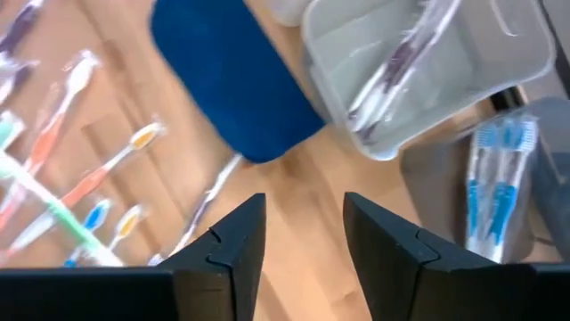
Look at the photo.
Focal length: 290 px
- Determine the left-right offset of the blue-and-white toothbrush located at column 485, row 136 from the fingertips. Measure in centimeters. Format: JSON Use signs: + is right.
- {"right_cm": 20.0}
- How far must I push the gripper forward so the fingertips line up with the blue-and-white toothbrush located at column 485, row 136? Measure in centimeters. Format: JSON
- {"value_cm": 19.3}
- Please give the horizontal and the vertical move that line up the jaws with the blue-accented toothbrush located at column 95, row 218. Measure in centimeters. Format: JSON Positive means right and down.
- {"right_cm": -18.9, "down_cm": 9.4}
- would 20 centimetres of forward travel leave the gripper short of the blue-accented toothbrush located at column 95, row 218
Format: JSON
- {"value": false}
